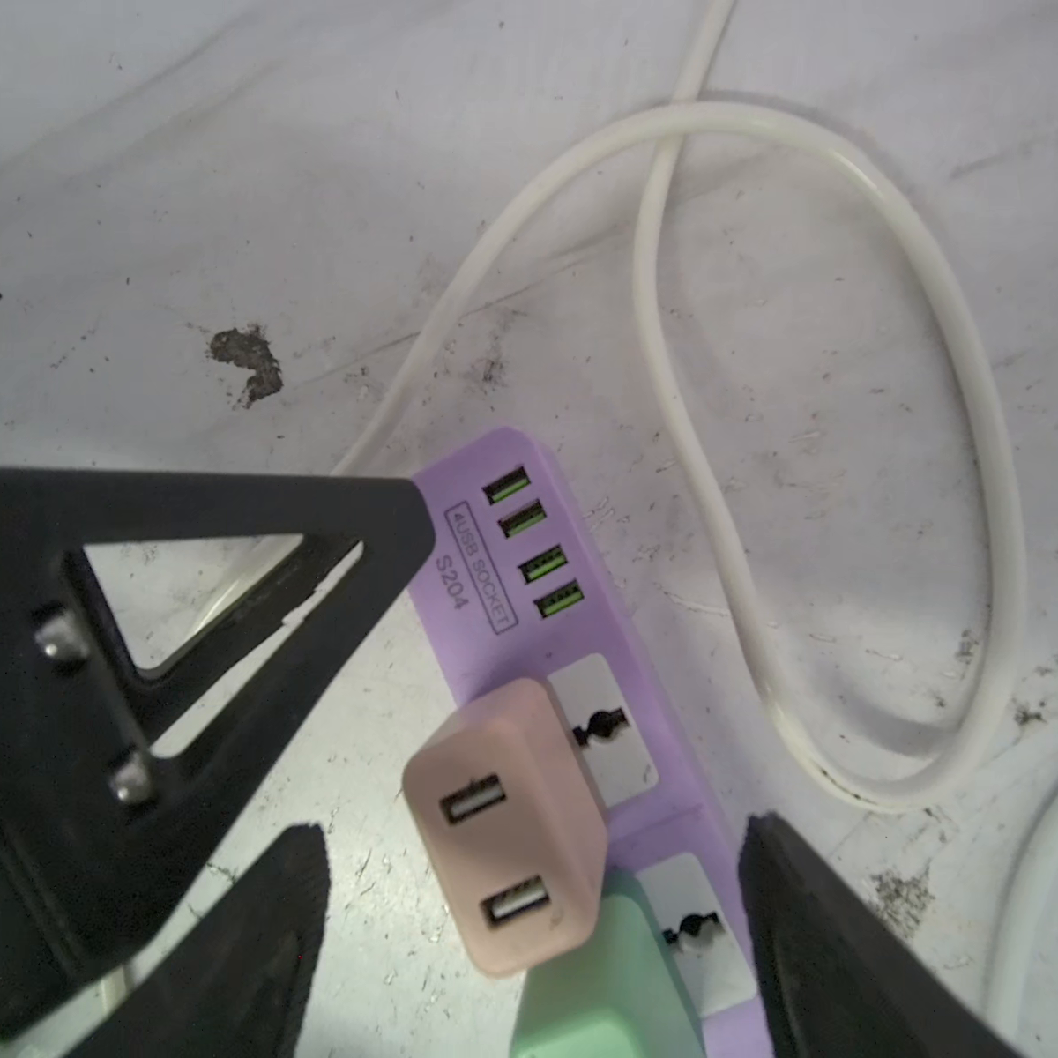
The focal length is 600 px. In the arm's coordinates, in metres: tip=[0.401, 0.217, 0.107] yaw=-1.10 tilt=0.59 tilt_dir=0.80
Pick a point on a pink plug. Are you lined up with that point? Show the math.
Pink plug: pixel (503, 825)
Where the gripper would land: (540, 809)
Gap right in the image: about -0.006 m
Gap up in the image: about -0.004 m
Image right, in the arm's axes = (cos(yaw), sin(yaw)) = (cos(-1.10), sin(-1.10)) = (0.454, -0.891)
Image up, in the arm's axes = (-sin(yaw), cos(yaw)) = (0.891, 0.454)
Move = gap right * image right + gap up * image up = -0.006 * (0.454, -0.891) + (-0.004) * (0.891, 0.454) = (-0.006, 0.004) m
New position = tip + move = (0.401, 0.217) + (-0.006, 0.004) = (0.395, 0.221) m
Length of the move = sqrt((-0.006)^2 + 0.004^2) = 0.007 m
Lined up (within 0.02 m)? 0.007 < 0.02, so yes
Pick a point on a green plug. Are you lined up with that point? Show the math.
Green plug: pixel (607, 990)
Where the gripper would land: (540, 809)
Gap right in the image: about 0.012 m
Gap up in the image: about -0.030 m
Image right, in the arm's axes = (cos(yaw), sin(yaw)) = (cos(-1.10), sin(-1.10)) = (0.454, -0.891)
Image up, in the arm's axes = (-sin(yaw), cos(yaw)) = (0.891, 0.454)
Move = gap right * image right + gap up * image up = 0.012 * (0.454, -0.891) + (-0.030) * (0.891, 0.454) = (-0.021, -0.024) m
New position = tip + move = (0.401, 0.217) + (-0.021, -0.024) = (0.380, 0.193) m
Length of the move = sqrt((-0.021)^2 + (-0.024)^2) = 0.032 m
Lined up (within 0.02 m)? 0.032 >= 0.02, so no
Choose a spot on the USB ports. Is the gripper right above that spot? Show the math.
USB ports: pixel (523, 521)
Where the gripper would land: (540, 809)
Gap right in the image: about -0.012 m
Gap up in the image: about 0.053 m
Image right, in the arm's axes = (cos(yaw), sin(yaw)) = (cos(-1.10), sin(-1.10)) = (0.454, -0.891)
Image up, in the arm's axes = (-sin(yaw), cos(yaw)) = (0.891, 0.454)
Move = gap right * image right + gap up * image up = -0.012 * (0.454, -0.891) + 0.053 * (0.891, 0.454) = (0.042, 0.035) m
New position = tip + move = (0.401, 0.217) + (0.042, 0.035) = (0.443, 0.252) m
Length of the move = sqrt(0.042^2 + 0.035^2) = 0.055 m
Lined up (within 0.02 m)? 0.055 >= 0.02, so no
